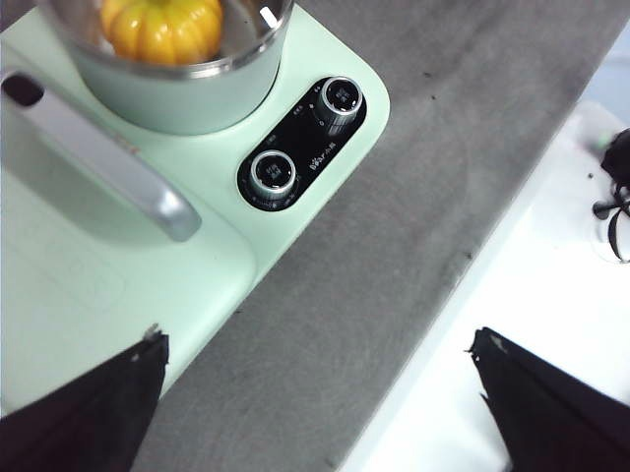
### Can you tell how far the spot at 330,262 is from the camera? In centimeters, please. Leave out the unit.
39.4

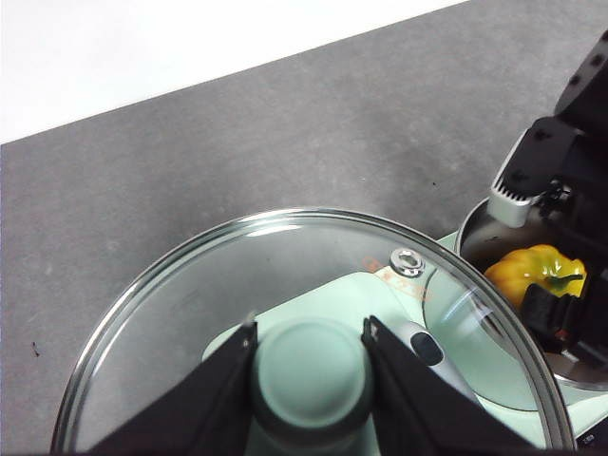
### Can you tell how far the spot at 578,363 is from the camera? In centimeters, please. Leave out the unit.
26.7

